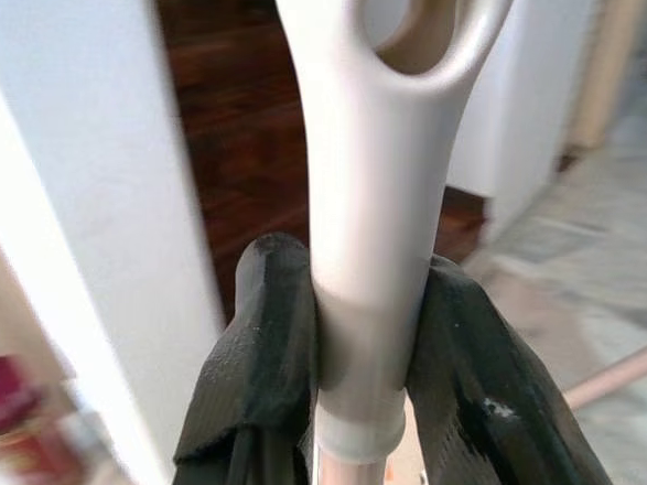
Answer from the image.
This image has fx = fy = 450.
Q1. Depth reading at the spot at [108, 477]? A rough figure will do. Reply in plain English.
A1. Approximately 90 cm.

Q2. What's the camera depth reading for the spot at [165, 183]? A rough figure will do. Reply in plain English.
A2. Looks like 49 cm.

Q3. Is the spot at [40, 108] or the spot at [483, 341] the nearer one? Reply in plain English.
A3. That's the spot at [483, 341].

